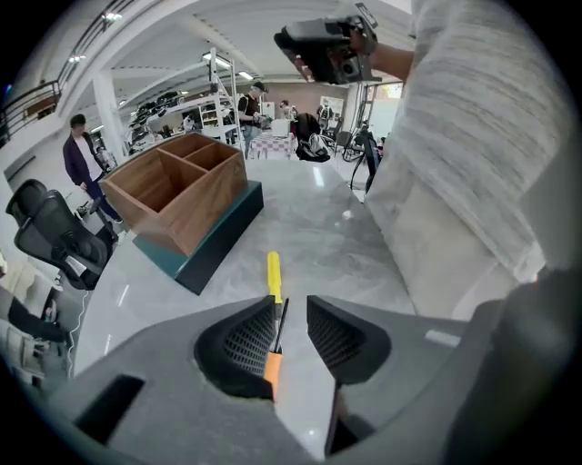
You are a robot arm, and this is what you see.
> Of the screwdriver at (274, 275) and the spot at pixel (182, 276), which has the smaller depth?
From the camera's viewpoint, the closer of the screwdriver at (274, 275) and the spot at pixel (182, 276) is the spot at pixel (182, 276).
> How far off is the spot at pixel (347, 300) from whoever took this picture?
The spot at pixel (347, 300) appears at a camera distance of 19.2 cm.
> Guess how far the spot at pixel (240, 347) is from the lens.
From where the picture was taken, the spot at pixel (240, 347) is about 6.2 cm away.
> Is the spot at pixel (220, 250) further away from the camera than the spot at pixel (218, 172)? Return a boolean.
True
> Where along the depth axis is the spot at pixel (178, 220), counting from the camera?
The spot at pixel (178, 220) sits 13.0 cm from the camera.
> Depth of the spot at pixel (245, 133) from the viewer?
The camera is separated from the spot at pixel (245, 133) by 206.6 cm.
